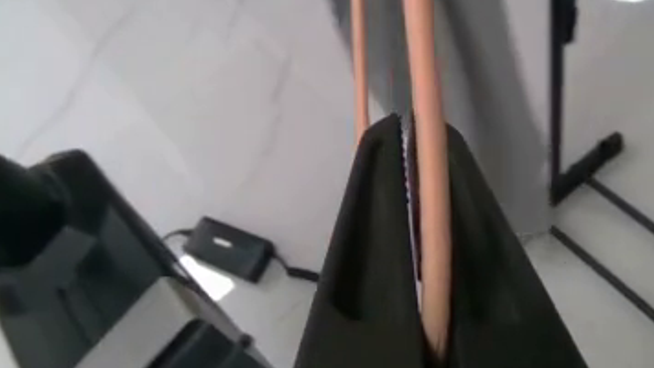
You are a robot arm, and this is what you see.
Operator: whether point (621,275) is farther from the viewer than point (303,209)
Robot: no
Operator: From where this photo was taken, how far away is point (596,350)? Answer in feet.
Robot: Point (596,350) sits about 3.5 feet away.
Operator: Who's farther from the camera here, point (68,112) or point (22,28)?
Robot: Point (22,28) is more distant.
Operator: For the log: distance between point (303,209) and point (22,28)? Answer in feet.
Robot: Roughly 5.4 feet in a straight line.
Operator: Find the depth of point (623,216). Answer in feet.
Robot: Around 3.9 feet.
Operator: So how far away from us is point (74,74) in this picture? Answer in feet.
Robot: About 7.0 feet from the camera.
